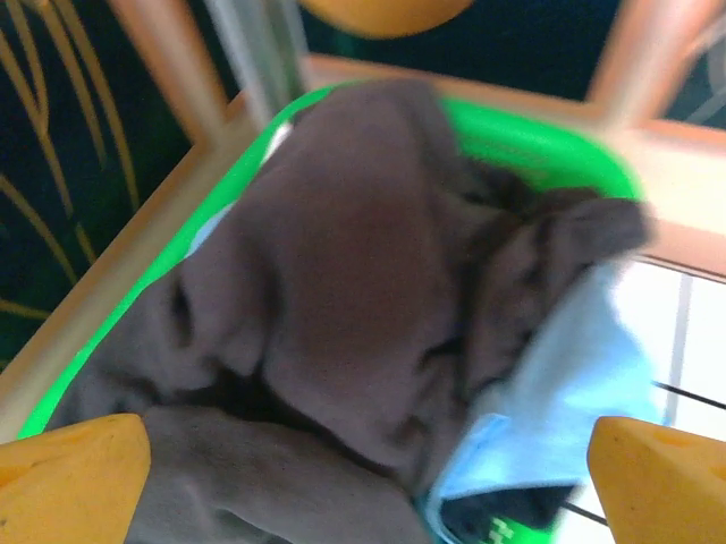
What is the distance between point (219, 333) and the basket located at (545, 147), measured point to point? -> The direct distance between point (219, 333) and the basket located at (545, 147) works out to 250 mm.
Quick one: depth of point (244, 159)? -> Point (244, 159) has a depth from the camera of 320 mm.
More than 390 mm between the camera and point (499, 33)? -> No.
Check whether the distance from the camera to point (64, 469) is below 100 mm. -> Yes.
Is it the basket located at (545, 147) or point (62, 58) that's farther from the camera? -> Of the basket located at (545, 147) and point (62, 58), the more distant from the viewpoint is the basket located at (545, 147).
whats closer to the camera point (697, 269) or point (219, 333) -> Looking at point (697, 269) and point (219, 333), the camera sits closer to point (219, 333).
